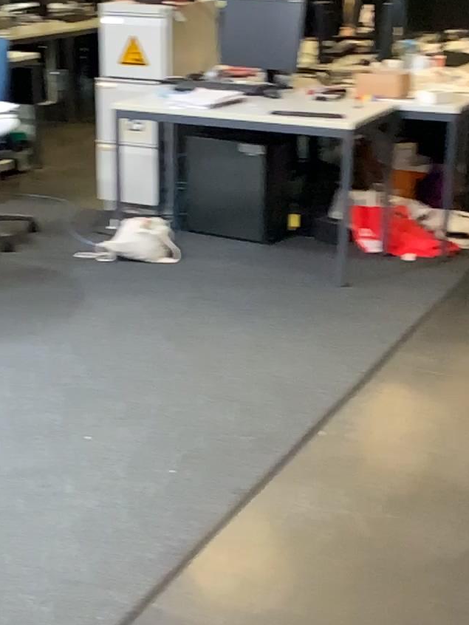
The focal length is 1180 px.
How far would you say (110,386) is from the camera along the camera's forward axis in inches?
161

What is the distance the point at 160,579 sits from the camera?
291cm

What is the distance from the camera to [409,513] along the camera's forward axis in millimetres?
3262

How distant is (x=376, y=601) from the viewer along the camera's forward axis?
285cm

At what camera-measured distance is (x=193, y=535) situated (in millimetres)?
3123

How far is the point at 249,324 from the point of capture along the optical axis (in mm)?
4676

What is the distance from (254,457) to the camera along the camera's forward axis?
3.56 meters
